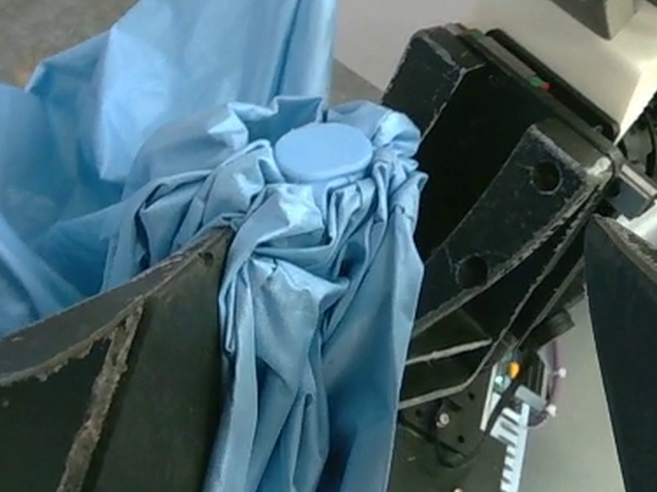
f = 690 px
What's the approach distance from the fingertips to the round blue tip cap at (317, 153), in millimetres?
16 mm
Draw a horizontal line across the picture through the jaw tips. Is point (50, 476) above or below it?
below
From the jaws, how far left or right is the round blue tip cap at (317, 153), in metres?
left 0.02 m
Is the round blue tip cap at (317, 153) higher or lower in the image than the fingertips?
higher
